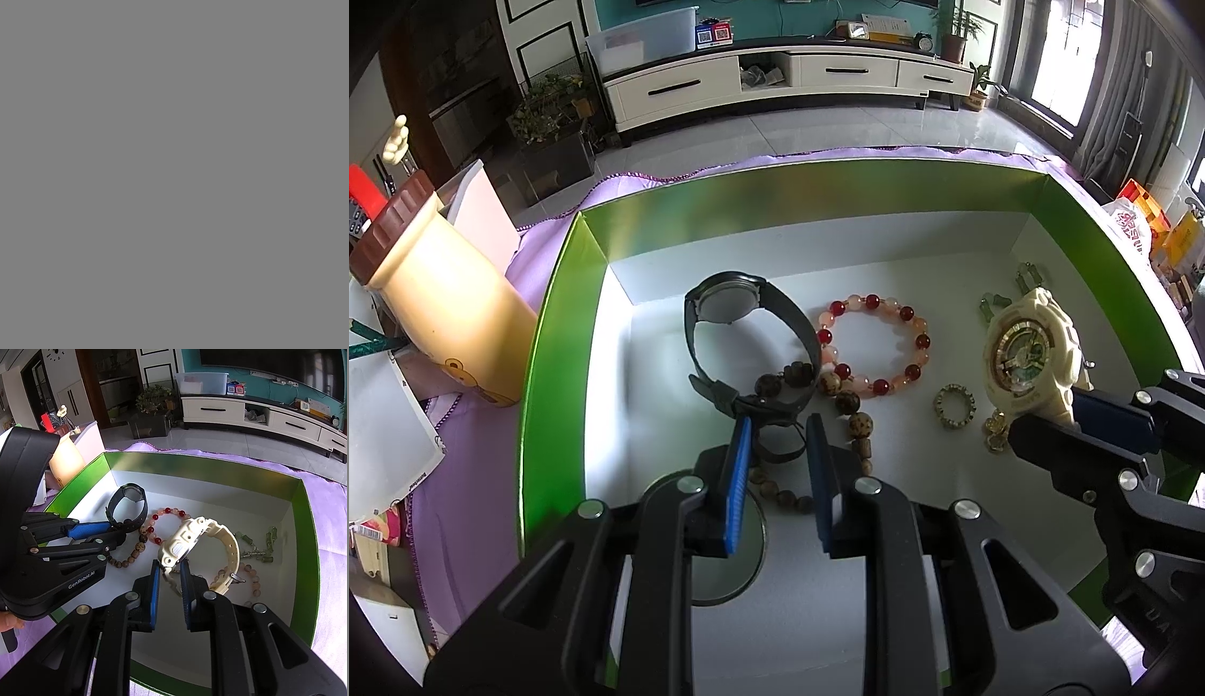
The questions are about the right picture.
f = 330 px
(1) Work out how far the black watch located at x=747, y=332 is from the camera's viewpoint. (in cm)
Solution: 16.7 cm
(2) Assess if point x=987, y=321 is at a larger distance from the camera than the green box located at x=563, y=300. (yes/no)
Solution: Yes
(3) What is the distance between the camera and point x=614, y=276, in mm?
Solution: 156 mm
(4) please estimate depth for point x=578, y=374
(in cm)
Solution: 10.8 cm
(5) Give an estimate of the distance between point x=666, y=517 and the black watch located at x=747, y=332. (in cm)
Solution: 11.2 cm
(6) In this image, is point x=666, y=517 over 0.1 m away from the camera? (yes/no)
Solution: No
